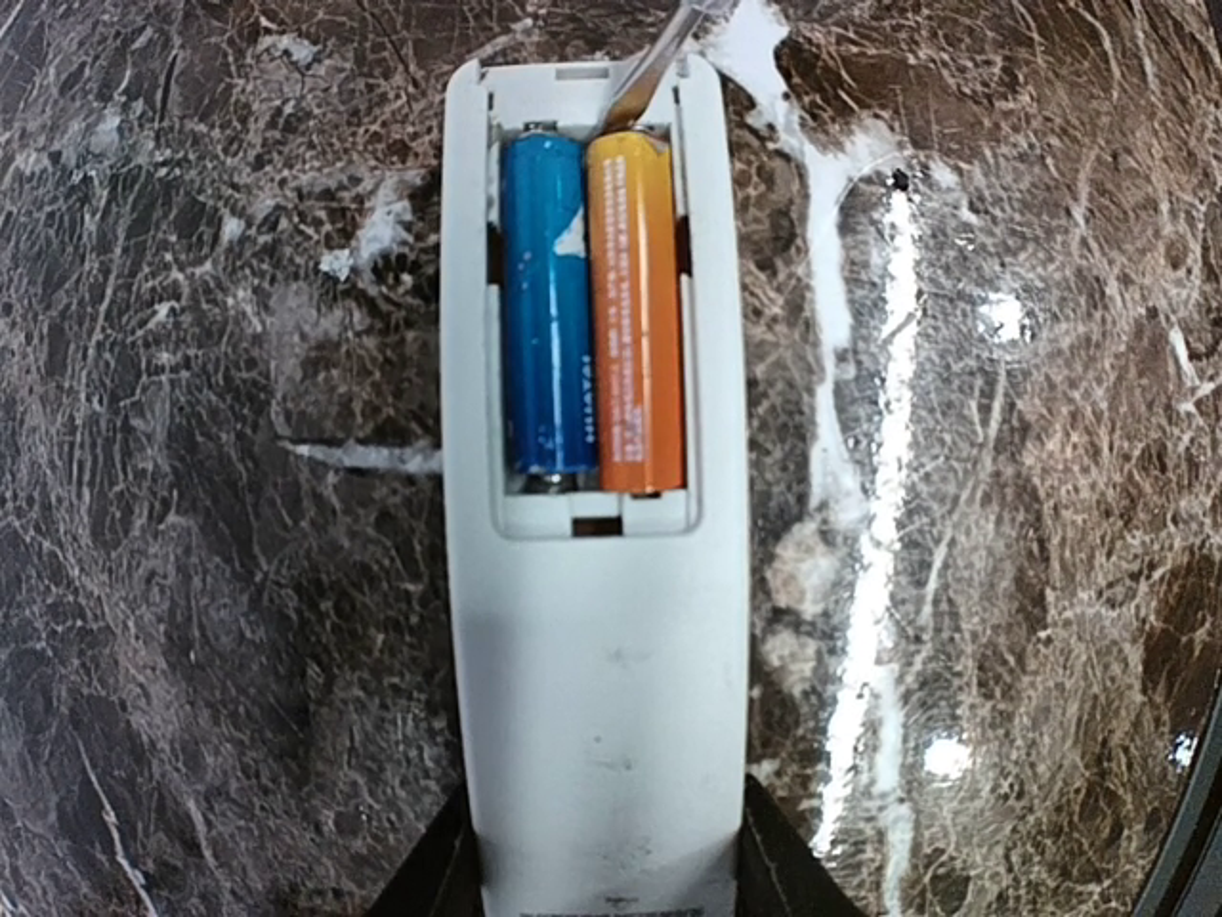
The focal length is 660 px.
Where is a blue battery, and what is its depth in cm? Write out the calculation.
Location: (545, 319)
Edges: (503, 308), (591, 304)
Apparent span = √((591 − 503)² + (308 − 304)²) = 88 px
Physical span ≈ 1.1 cm
Distance = focal length × physical span / apparent span = 660 × 1.1 / 88 = 8.3 cm
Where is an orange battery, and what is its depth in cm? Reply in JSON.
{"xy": [638, 335], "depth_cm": 7.5}
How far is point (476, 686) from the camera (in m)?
0.075
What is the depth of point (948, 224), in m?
0.088
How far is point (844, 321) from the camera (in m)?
0.091
